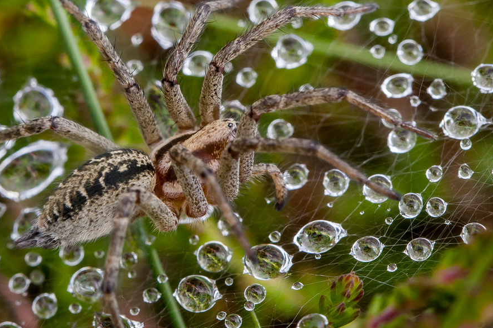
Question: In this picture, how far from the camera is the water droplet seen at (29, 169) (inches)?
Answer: 1.3

